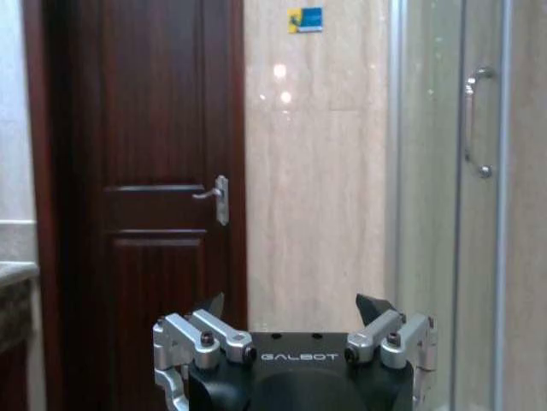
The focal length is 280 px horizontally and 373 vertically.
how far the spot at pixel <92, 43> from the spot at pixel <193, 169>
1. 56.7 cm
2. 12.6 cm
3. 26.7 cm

1

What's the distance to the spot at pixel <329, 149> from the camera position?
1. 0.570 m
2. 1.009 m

2

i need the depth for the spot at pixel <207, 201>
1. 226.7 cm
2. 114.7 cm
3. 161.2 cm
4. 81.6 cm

2

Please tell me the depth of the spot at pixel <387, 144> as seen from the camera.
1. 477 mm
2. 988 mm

2

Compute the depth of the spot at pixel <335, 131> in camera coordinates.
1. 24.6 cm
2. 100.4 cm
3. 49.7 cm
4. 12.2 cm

2

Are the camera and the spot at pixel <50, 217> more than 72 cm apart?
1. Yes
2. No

1

